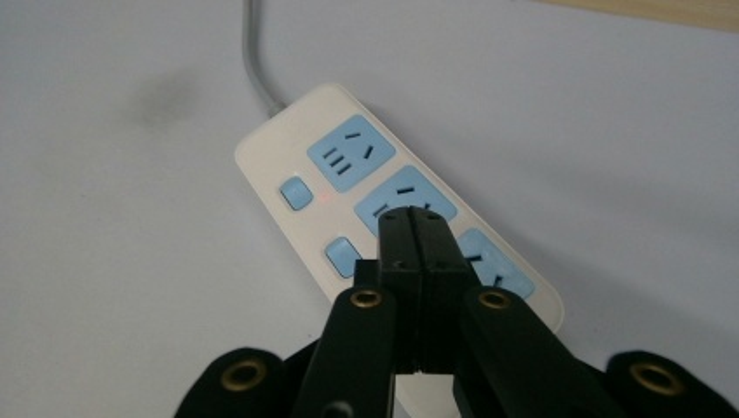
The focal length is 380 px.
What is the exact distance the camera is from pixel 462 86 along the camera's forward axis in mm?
224

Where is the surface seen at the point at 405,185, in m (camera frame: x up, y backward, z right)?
(0.010, -0.171, 0.016)

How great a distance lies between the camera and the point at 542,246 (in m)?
0.176

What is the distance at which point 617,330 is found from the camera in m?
0.156

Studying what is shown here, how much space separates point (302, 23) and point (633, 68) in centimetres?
21.5

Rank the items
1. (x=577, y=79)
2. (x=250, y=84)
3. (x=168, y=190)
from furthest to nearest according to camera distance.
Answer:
1. (x=250, y=84)
2. (x=168, y=190)
3. (x=577, y=79)

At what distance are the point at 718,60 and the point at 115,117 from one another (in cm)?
37.7

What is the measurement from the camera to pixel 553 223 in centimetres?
17.9

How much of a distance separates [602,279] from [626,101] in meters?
0.098

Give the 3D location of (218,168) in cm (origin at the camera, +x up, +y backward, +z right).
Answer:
(2.5, -23.5, -9.3)

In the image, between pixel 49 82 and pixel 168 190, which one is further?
pixel 49 82

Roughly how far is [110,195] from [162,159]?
0.041 metres

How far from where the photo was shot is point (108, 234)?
0.231m

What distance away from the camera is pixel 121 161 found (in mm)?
256

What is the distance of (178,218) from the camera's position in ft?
0.736

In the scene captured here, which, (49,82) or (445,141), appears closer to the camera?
(445,141)

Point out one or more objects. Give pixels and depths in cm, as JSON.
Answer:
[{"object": "power strip", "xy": [349, 187], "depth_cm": 17.7}]

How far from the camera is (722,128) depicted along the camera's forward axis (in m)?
0.179
